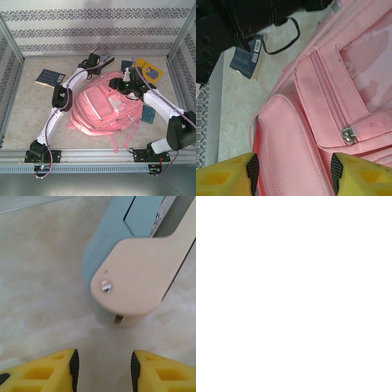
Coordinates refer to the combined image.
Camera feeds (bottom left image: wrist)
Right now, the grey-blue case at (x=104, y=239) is 66 millimetres from the gripper tips.
